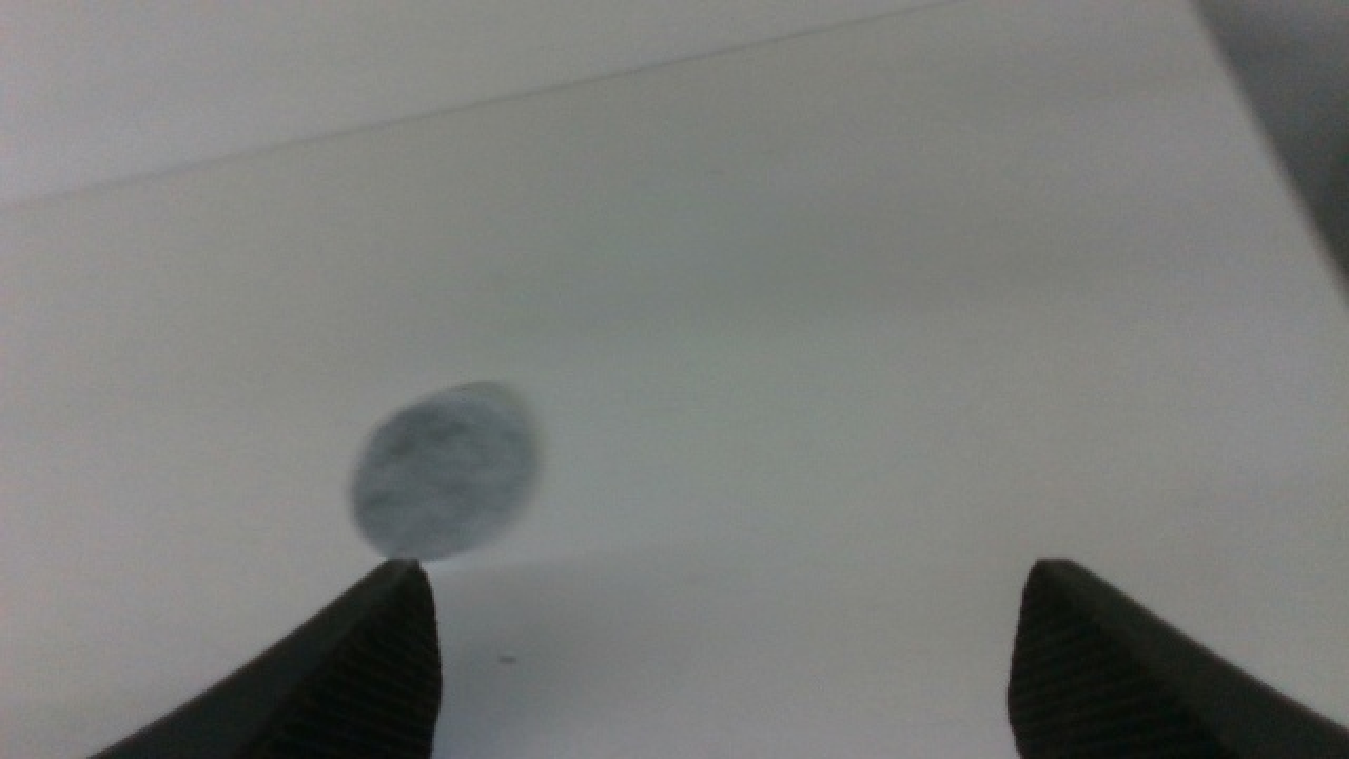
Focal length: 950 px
[request] How wide does the hand have to open to take the cup mat located at 441,469?
[reply] 9.7 cm, roughly.
[request] Along the viewing direction, how far away is the cup mat located at 441,469?
[reply] About 45.5 cm from the camera.
